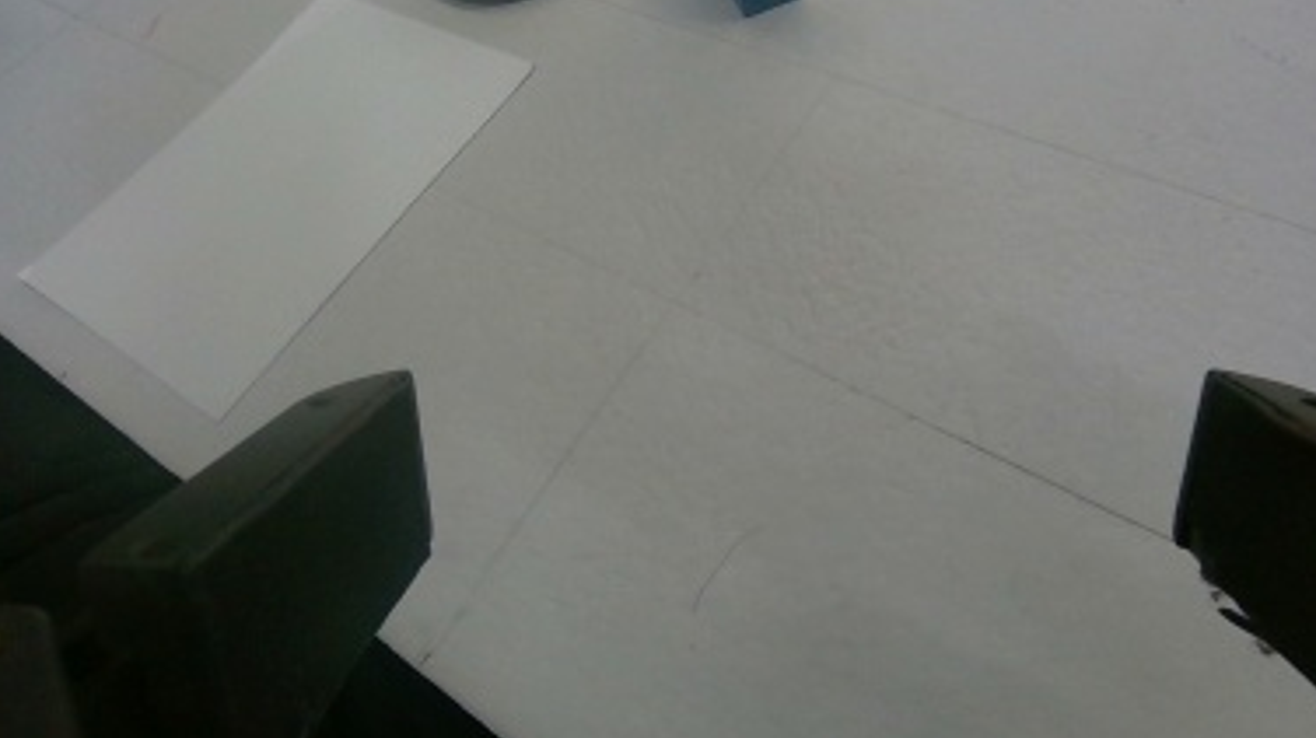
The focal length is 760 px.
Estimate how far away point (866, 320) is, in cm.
19.6
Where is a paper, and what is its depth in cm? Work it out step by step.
Pixel: (197, 271)
Endpoints: (120, 347), (412, 21)
Size in pixels = √((412 - 120)² + (347 - 21)²) = 438 px
Actual size ≈ 14.6 cm
Distance from the camera = focal length · actual size / size in pixels = 760 · 14.6 / 438 = 25.3 cm
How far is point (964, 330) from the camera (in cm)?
19.1
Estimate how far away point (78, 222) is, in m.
0.26
